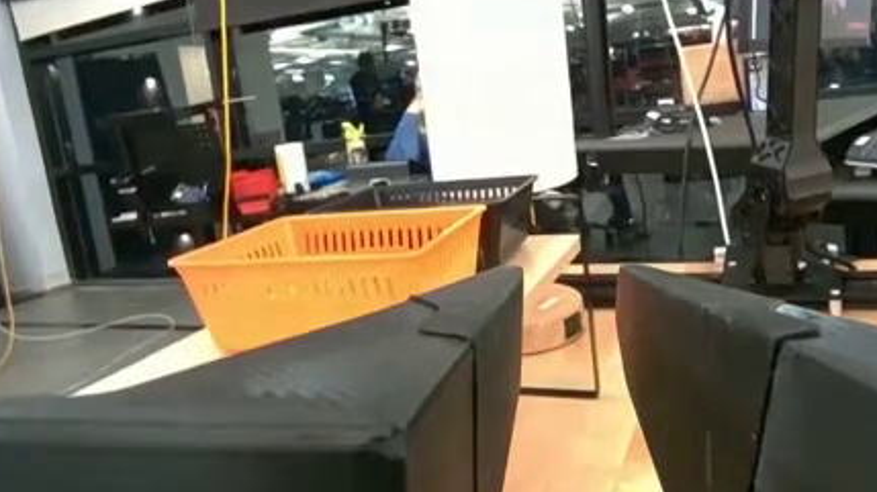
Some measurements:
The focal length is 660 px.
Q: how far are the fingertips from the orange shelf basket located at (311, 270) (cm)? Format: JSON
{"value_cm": 28.8}
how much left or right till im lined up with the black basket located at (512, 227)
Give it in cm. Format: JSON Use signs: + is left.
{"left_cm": 1.0}
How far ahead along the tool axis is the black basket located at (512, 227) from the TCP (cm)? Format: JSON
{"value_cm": 35.7}
